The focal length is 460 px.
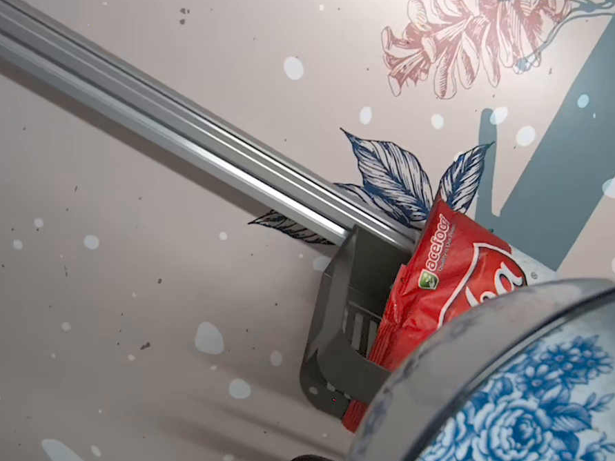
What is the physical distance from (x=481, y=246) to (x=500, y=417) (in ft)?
0.813

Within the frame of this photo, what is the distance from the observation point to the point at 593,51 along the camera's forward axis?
402 mm

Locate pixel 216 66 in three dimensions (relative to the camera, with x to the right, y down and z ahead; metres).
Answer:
(-0.071, -0.121, 0.401)

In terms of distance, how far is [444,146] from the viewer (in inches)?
16.55

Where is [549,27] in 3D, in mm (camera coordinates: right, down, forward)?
(205, -156, 398)

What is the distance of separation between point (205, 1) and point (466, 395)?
38.4cm

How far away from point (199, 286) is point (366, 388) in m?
0.221

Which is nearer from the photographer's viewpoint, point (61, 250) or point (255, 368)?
point (61, 250)

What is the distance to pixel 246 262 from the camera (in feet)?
1.462

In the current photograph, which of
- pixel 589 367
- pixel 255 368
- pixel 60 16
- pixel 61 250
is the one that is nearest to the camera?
pixel 589 367

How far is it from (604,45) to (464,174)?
0.491ft

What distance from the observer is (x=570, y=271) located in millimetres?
449

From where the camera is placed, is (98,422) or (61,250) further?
(98,422)

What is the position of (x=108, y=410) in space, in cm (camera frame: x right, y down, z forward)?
(-20.5, 17.7, 48.1)

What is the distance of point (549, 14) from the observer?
1.297 feet

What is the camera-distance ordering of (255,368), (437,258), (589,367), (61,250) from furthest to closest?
(255,368) → (61,250) → (437,258) → (589,367)

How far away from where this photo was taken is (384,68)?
40.4cm

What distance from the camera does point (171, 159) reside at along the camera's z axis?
1.380 feet

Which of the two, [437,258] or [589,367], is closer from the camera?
[589,367]

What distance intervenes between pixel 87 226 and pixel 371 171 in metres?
0.258

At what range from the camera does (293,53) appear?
15.75 inches

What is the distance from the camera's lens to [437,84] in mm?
408

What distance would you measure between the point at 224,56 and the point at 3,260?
0.263 metres
